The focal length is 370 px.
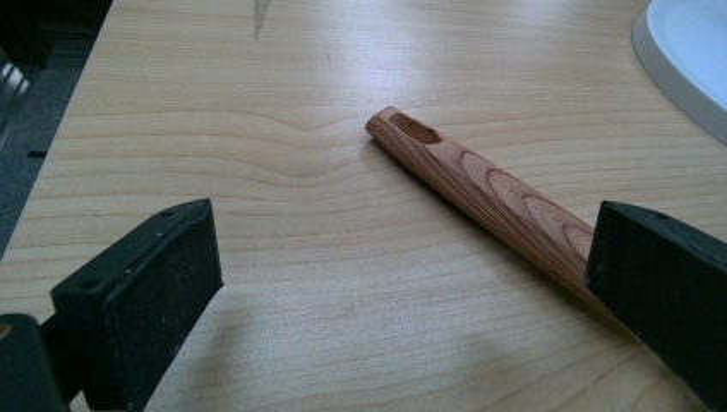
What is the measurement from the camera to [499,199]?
0.12m

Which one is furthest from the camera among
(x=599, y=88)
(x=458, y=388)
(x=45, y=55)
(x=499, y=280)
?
(x=45, y=55)

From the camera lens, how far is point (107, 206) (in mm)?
123

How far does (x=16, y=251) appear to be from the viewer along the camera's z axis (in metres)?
0.11

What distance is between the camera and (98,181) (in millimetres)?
128

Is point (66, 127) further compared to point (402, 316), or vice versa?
point (66, 127)

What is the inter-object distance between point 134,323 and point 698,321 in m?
0.10

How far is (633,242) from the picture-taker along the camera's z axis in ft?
0.25

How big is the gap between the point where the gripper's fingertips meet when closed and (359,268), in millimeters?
24

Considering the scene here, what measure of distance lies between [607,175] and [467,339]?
0.343ft

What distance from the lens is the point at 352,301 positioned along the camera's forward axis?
115 mm

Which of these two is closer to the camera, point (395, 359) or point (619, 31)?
point (395, 359)

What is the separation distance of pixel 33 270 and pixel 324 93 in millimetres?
122

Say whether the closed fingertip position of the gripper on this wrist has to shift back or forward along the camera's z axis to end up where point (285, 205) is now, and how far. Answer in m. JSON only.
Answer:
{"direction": "forward", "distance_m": 0.021}

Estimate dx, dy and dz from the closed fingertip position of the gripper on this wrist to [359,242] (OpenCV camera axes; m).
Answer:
(-0.011, 0.011, 0.016)

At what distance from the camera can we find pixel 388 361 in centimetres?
10.6

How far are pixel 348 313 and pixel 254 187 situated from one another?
0.06 m

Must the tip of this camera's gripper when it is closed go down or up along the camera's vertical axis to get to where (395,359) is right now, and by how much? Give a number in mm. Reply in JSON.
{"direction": "down", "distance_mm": 42}

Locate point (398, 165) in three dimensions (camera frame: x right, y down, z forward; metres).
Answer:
(0.014, -0.016, 0.150)

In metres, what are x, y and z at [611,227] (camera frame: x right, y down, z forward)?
(0.054, 0.005, 0.080)

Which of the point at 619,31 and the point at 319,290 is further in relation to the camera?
the point at 619,31

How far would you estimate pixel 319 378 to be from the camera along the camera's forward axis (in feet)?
0.33

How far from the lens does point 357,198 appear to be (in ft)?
0.45

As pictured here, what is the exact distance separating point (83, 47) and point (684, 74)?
136.2 cm

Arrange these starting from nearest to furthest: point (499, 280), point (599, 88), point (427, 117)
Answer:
point (499, 280)
point (427, 117)
point (599, 88)

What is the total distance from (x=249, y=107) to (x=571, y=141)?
0.15 meters

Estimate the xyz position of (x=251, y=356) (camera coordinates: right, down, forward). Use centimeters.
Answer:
(-3.1, 4.1, 10.3)
